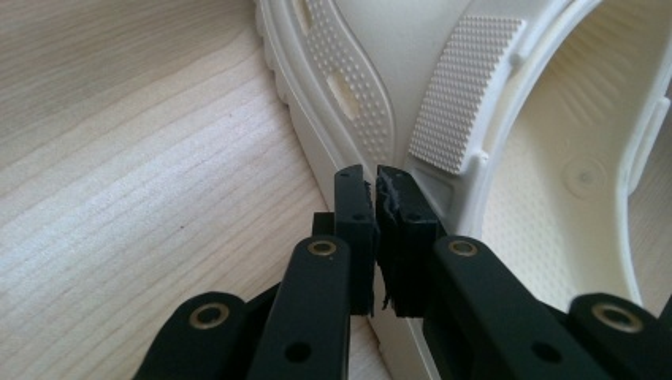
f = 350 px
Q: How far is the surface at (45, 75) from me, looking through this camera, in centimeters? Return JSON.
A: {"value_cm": 12.6}
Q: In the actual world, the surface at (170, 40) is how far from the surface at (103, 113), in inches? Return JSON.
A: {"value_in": 1.6}
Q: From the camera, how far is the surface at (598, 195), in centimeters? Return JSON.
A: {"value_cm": 15.3}
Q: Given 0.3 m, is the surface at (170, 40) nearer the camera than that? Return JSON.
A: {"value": true}
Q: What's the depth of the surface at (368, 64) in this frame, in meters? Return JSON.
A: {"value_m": 0.098}
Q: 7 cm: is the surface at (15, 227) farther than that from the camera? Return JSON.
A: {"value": true}
